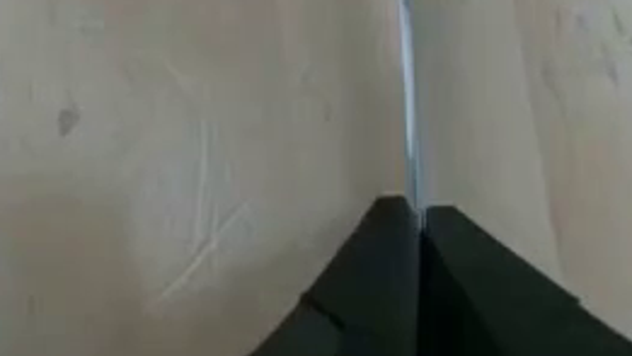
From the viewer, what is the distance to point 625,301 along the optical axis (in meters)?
0.098

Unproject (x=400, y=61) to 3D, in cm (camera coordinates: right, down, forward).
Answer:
(1.0, -1.3, 8.8)

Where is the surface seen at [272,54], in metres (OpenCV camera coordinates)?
(-0.005, -0.013, 0.081)

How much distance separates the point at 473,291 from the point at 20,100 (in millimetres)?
47

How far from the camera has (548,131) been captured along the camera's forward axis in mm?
94

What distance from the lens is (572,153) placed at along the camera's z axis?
0.096 m

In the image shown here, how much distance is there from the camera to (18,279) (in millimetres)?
71

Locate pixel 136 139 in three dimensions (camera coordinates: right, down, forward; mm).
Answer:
(-17, -4, 75)

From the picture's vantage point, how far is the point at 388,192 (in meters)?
0.087

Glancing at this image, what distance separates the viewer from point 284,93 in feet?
0.267

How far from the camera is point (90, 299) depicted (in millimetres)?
73

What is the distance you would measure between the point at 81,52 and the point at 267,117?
19 millimetres

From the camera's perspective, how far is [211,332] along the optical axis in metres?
0.077

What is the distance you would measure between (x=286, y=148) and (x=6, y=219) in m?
0.027

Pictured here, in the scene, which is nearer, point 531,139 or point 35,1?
point 35,1

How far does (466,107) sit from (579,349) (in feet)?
0.108

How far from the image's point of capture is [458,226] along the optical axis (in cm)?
9.5
